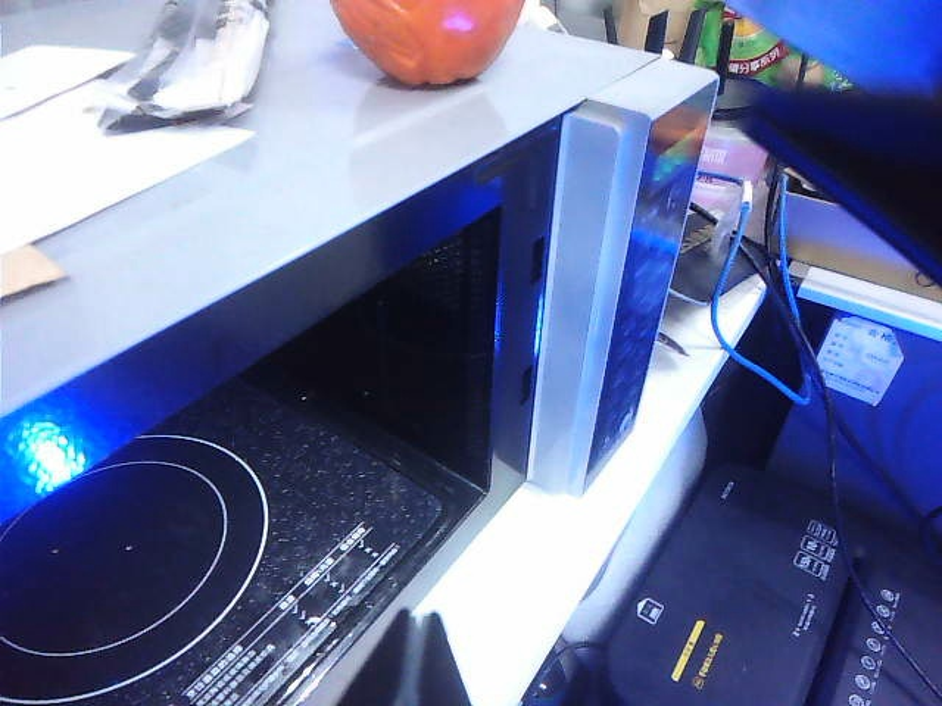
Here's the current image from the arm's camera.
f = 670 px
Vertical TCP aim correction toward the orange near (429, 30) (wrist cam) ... Up.
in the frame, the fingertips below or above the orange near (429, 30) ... Below.
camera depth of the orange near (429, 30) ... 23.9 centimetres.
